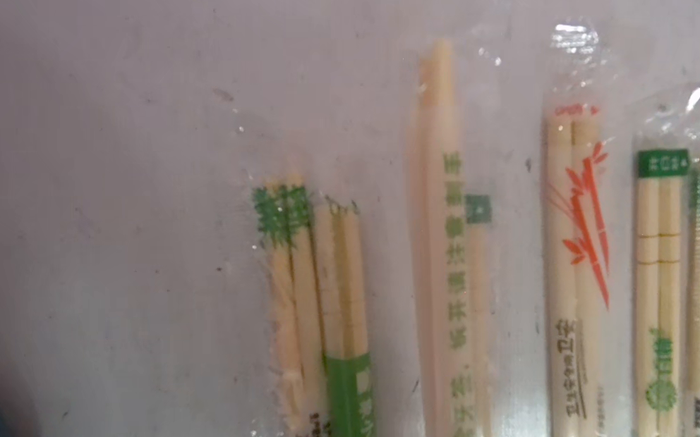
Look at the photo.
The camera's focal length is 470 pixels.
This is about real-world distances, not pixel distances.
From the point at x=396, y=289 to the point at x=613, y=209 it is 5.5 centimeters.
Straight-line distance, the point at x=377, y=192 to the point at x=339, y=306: 2.6 centimeters.
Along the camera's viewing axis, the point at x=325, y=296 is 11.0 centimeters out.
